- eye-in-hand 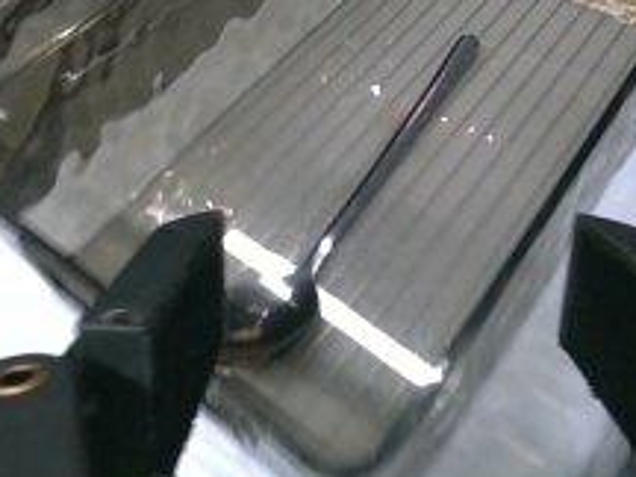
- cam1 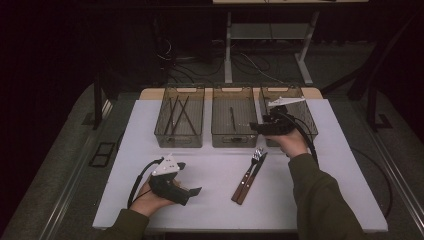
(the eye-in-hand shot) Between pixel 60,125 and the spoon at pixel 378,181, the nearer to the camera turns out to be pixel 60,125.
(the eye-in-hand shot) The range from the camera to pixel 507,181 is 23.6 centimetres.
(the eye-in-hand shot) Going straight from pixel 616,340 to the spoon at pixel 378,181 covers 16.2 centimetres.
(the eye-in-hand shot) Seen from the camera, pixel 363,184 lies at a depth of 24.5 centimetres.
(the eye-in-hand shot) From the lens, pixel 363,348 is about 20.9 centimetres away.
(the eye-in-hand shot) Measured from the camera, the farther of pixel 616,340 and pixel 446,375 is pixel 446,375.
